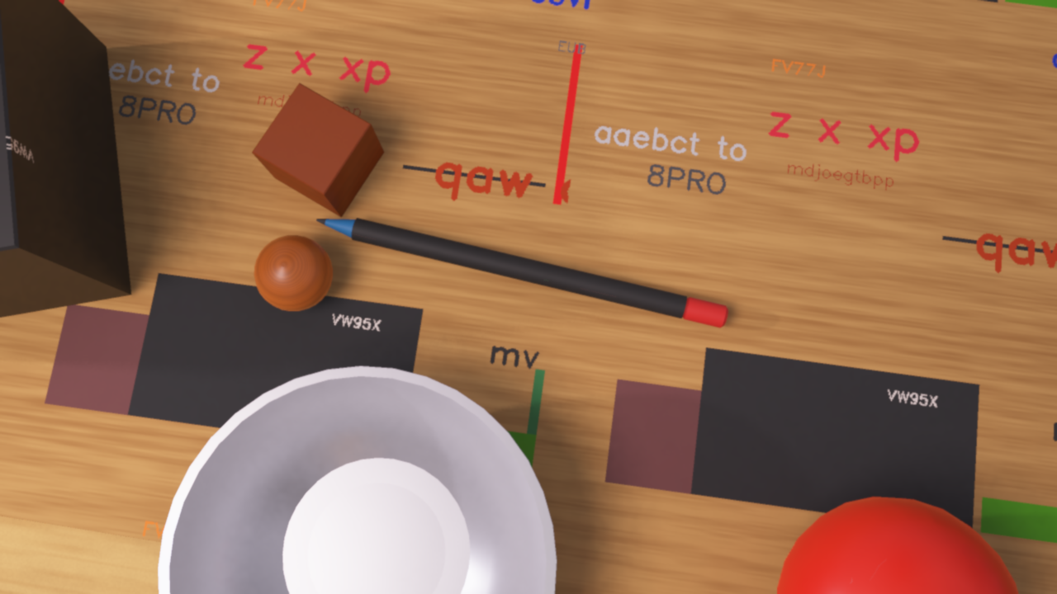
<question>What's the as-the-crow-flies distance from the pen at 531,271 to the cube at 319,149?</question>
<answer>0.082 meters</answer>
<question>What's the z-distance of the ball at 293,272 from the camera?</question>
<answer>0.295 meters</answer>
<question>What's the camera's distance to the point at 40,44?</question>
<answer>0.283 meters</answer>
